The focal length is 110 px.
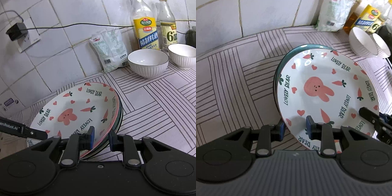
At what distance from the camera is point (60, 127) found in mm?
219

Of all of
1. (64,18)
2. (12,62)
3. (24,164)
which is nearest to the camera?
(24,164)

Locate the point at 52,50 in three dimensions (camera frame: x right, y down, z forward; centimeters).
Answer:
(-15.4, -16.2, 33.4)

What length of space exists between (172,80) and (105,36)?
242mm

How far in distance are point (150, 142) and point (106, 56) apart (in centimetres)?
31.1

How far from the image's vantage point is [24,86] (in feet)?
1.23

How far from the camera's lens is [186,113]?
7.14 inches

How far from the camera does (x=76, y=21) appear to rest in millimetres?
295

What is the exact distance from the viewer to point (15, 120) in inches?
14.78

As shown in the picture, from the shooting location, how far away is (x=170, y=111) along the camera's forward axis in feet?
0.66

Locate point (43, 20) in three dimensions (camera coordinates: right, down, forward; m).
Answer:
(-0.174, -0.248, 0.263)

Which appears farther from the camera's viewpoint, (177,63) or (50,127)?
(177,63)

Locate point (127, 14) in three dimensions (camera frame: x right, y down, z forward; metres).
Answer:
(0.102, -0.300, 0.309)

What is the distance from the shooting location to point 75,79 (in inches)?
16.54

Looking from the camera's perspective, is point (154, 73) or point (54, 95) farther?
point (54, 95)

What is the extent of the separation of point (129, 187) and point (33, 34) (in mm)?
410

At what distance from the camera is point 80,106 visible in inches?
9.45

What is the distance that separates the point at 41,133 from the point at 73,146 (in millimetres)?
126

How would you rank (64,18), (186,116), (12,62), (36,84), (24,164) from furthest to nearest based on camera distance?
(36,84), (12,62), (64,18), (186,116), (24,164)

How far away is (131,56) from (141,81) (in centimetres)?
8.0

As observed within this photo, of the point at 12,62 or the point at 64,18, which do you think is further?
the point at 12,62

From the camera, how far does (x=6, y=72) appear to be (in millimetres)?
315

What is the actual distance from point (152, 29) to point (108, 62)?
0.19 metres
